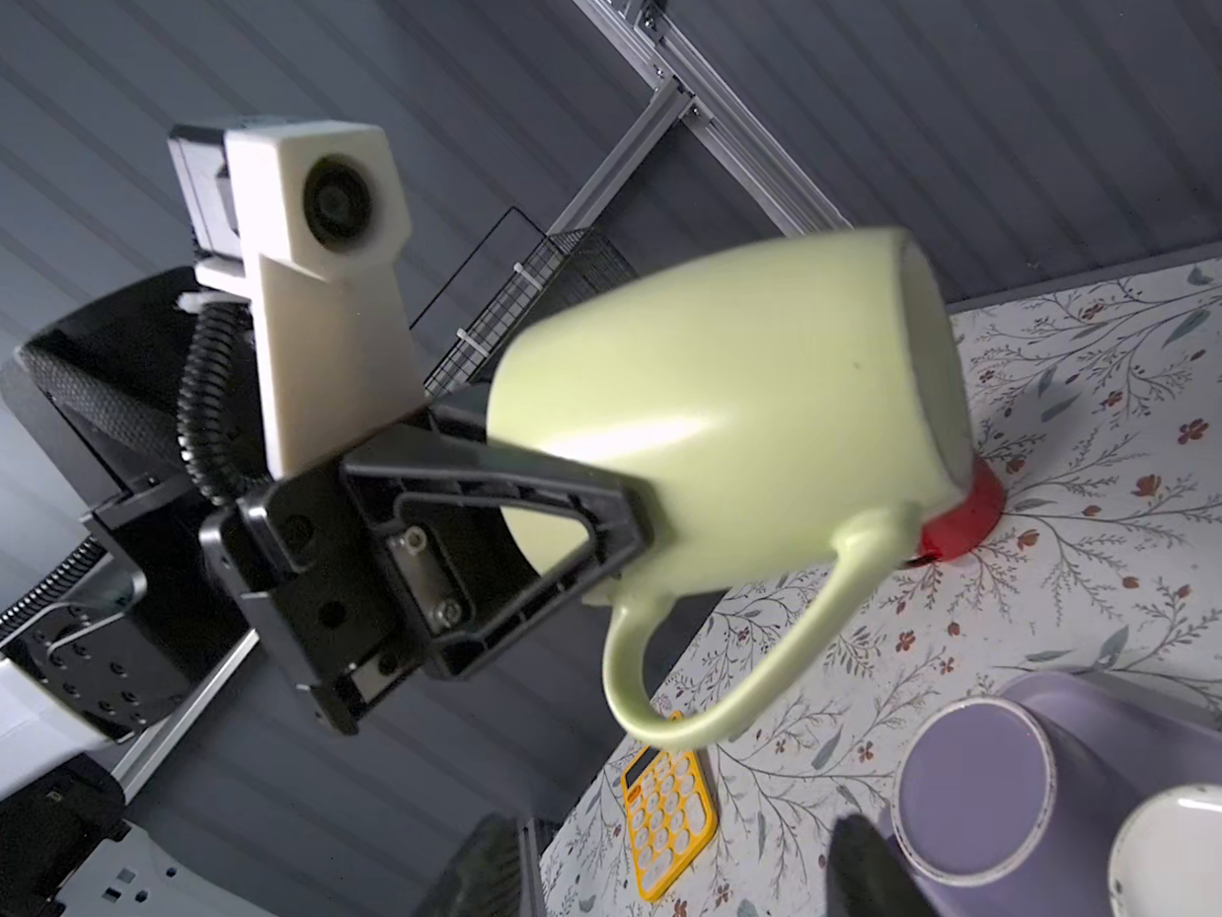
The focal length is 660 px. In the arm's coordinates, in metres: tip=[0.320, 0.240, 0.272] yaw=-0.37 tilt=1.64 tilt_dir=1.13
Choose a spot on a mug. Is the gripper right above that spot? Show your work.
Mug: pixel (735, 407)
Going straight down, the gripper lands: below the picture
Offset right in the picture ≈ 0.041 m
Offset up in the picture ≈ 0.061 m
Picture right, in the arm's axes = (cos(yaw), sin(yaw)) = (cos(-0.37), sin(-0.37)) = (0.932, -0.362)
Picture up, in the arm's axes = (-sin(yaw), cos(yaw)) = (0.362, 0.932)
Move = offset right · picture right + offset up · picture up = 0.041 · (0.932, -0.362) + 0.061 · (0.362, 0.932) = (0.060, 0.042) m
Target = tip + move = (0.320, 0.240) + (0.060, 0.042) = (0.380, 0.282) m
Distance to move = √(0.060² + 0.042²) = 0.073 m
Lined up (within 0.02 m)? 0.073 ≥ 0.02, so no
